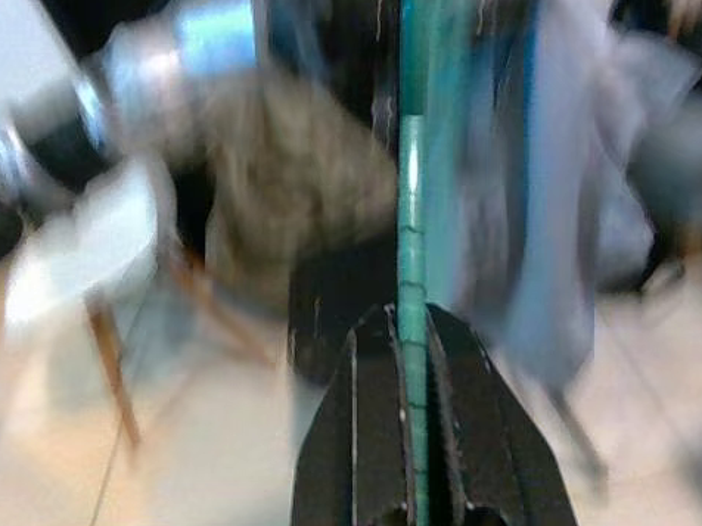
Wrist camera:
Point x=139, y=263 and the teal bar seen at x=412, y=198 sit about 89.1 centimetres from each other.
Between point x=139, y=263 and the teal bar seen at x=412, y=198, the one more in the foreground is the teal bar seen at x=412, y=198.
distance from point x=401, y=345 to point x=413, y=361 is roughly 0.3 centimetres
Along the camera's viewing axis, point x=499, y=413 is 7.7 centimetres out.
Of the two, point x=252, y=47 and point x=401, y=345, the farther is point x=252, y=47.
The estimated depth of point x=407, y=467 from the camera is 7.0 centimetres.
